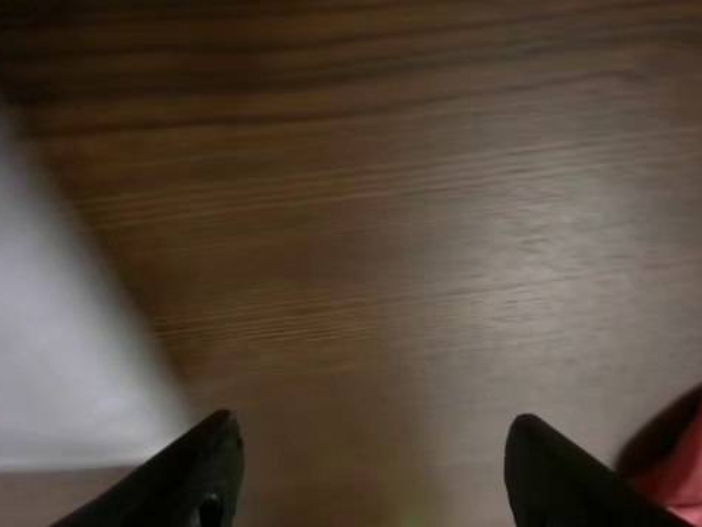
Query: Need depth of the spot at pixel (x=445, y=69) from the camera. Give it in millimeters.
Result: ~137 mm
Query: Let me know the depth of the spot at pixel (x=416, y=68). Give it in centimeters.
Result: ~13.6 cm
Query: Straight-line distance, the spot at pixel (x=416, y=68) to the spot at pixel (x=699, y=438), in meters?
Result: ~0.223 m
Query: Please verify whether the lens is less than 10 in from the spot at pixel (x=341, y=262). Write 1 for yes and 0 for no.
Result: 1
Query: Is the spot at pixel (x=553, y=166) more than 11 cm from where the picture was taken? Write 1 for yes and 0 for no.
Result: 1
